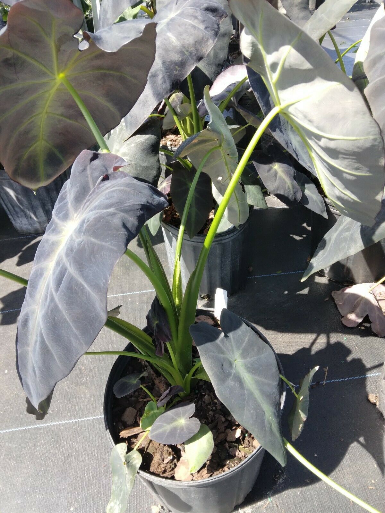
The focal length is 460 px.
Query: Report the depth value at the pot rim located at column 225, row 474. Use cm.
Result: That's 66.4 cm.
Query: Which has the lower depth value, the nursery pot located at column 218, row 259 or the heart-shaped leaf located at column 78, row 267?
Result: Should be the heart-shaped leaf.
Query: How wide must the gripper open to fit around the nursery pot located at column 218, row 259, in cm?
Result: roughly 20.1 cm
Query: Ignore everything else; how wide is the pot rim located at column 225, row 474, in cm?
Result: I'd put it at 25.7 cm.
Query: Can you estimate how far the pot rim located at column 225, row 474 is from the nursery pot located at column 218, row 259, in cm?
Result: It comes to 52.9 cm.
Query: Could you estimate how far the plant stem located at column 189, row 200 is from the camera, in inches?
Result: The plant stem located at column 189, row 200 sits about 29.1 in away.
